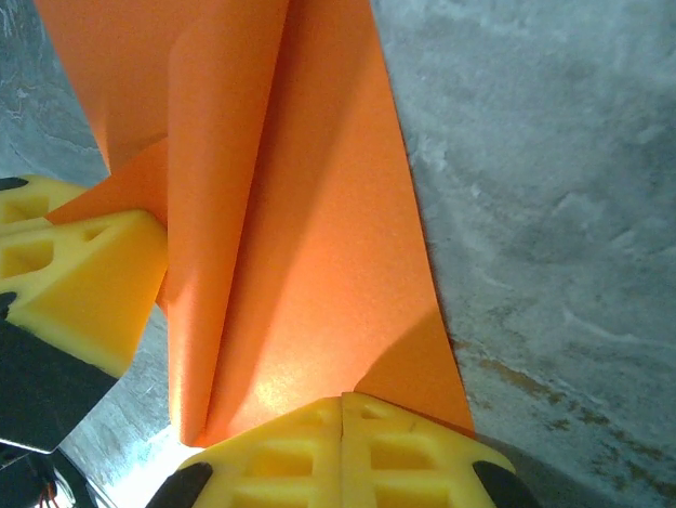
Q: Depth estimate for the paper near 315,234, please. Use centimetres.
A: Relative to the camera, the paper near 315,234 sits at a depth of 8.2 cm.
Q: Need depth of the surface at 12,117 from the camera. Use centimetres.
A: In camera coordinates, the surface at 12,117 has a depth of 17.2 cm.
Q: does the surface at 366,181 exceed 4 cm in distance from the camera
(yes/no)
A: yes
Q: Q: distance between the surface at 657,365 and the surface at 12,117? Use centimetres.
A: The real-world distance between the surface at 657,365 and the surface at 12,117 is approximately 22.2 cm.
